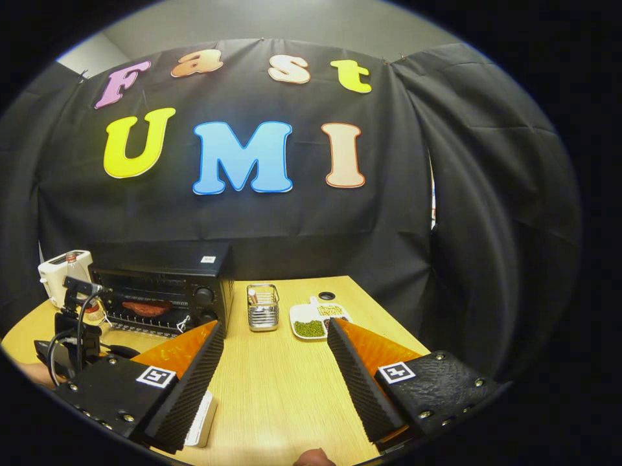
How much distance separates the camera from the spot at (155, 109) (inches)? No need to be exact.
It's about 20 inches away.
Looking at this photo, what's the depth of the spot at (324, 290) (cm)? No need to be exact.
Approximately 67 centimeters.
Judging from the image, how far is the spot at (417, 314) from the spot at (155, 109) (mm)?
Roughly 1588 millimeters in a straight line.
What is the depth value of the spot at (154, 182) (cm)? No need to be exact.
Around 56 centimeters.
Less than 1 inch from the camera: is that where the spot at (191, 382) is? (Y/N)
N
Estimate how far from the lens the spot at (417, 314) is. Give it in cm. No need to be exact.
About 90 centimeters.
